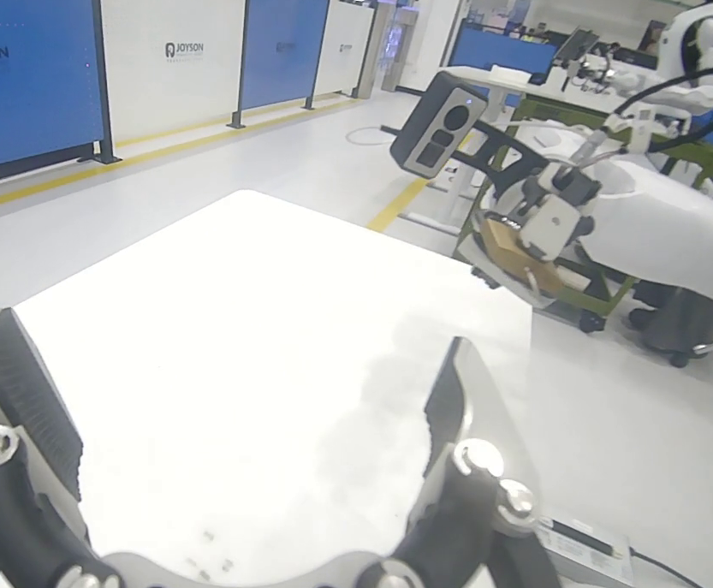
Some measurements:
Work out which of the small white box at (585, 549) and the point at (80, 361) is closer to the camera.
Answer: Going with the point at (80, 361).
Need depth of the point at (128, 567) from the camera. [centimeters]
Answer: Around 5.4 centimeters.
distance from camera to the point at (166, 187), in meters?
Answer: Depth: 2.222 meters.
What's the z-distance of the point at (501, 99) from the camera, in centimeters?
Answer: That's 258.5 centimeters.
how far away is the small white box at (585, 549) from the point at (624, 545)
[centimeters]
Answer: About 11.5 centimeters apart.
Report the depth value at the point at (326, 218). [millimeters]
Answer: 835 millimeters, roughly.
